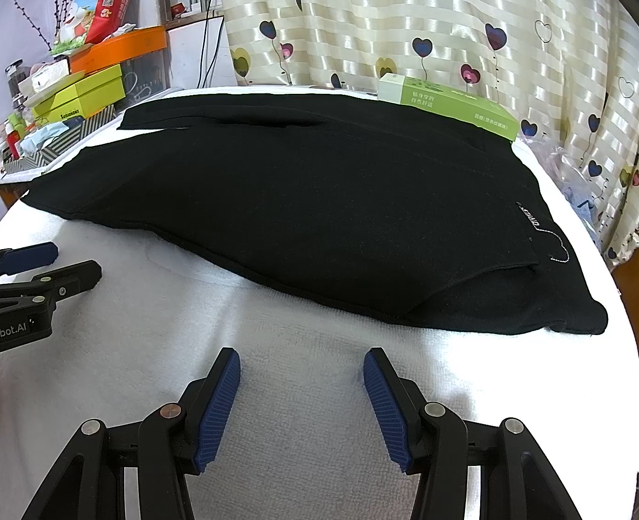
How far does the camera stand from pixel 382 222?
171 mm

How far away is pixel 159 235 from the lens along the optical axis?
159mm

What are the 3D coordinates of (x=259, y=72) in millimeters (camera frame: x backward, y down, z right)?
(-506, -404, -118)

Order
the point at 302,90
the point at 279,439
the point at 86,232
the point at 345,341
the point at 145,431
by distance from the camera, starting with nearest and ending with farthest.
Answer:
the point at 145,431 → the point at 279,439 → the point at 345,341 → the point at 86,232 → the point at 302,90

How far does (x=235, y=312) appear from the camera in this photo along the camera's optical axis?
0.137m

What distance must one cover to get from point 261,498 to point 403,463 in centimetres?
5.9

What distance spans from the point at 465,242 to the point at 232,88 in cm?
54.0

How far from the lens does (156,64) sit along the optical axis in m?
0.557

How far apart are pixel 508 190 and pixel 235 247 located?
0.244m

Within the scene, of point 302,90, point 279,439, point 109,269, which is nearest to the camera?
point 279,439

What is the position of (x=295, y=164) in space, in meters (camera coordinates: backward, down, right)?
(-0.217, -0.075, -0.018)

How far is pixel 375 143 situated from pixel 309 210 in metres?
0.124

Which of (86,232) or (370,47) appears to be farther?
(370,47)

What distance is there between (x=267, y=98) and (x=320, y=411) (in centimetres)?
40.1

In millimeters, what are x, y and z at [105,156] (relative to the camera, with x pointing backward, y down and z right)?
(-262, -136, -258)

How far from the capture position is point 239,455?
0.295 ft

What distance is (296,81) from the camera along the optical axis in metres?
0.546

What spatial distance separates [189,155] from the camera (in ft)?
0.781

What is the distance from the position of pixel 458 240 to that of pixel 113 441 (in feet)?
0.638

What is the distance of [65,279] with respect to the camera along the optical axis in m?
0.115

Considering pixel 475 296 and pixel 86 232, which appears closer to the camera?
pixel 475 296

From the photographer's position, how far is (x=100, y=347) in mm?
115

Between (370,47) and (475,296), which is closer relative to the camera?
(475,296)
